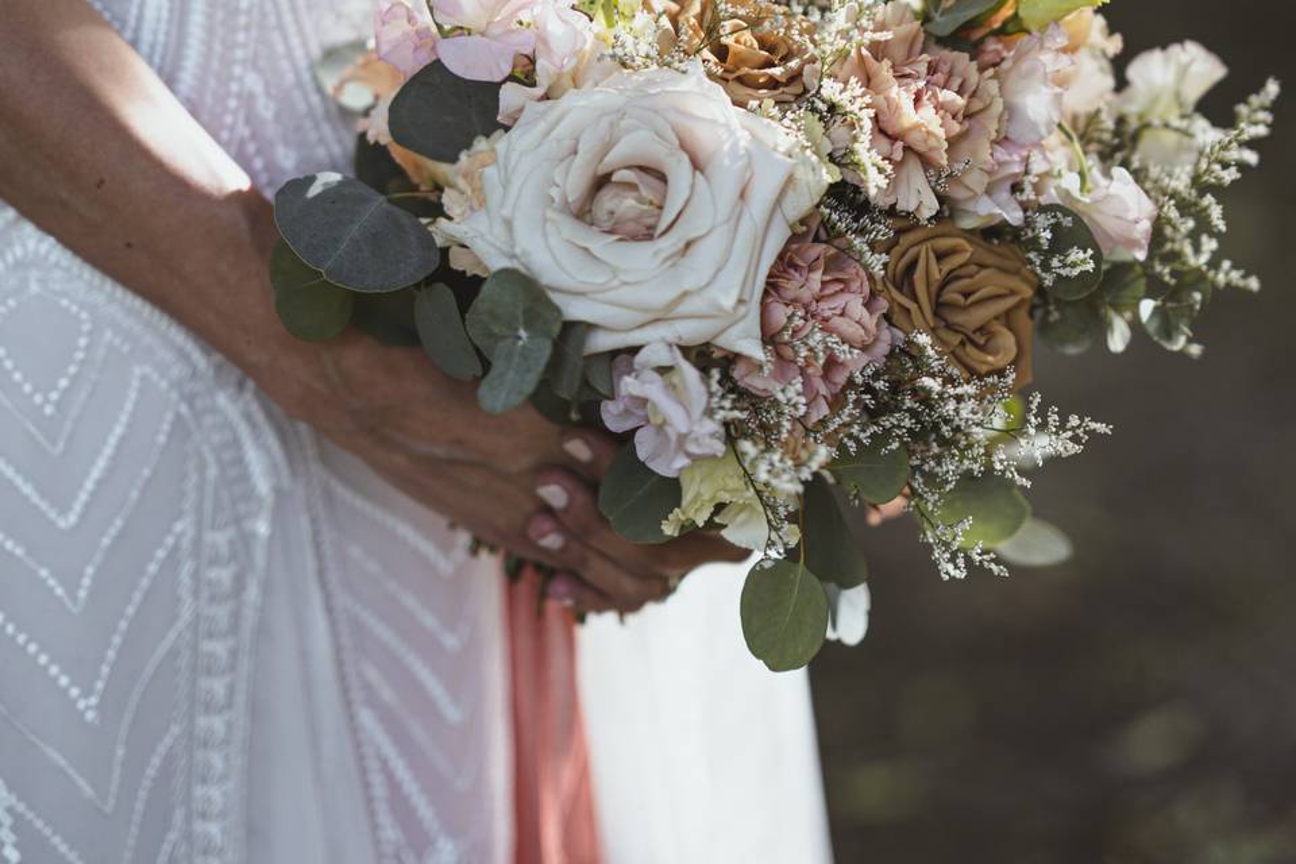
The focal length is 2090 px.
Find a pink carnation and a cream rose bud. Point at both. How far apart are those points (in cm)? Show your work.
Pink carnation: at (812, 316), depth ~ 63.6 cm
Cream rose bud: at (643, 208), depth ~ 62.6 cm
Difference in the image plane ~ 6.0 cm
Depth difference = 63.6 - 62.6 = 1.0 cm
Total distance = sqrt(difference in the image plane**2 + depth difference**2) = sqrt(6.0**2 + 1.0**2) = 6.1 cm
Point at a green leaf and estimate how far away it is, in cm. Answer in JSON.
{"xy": [354, 234], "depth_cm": 65.2}
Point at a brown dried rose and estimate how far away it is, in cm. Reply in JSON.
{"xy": [963, 297], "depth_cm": 66.7}
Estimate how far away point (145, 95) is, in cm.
67.7
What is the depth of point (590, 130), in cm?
62.4
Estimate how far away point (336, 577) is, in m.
0.75
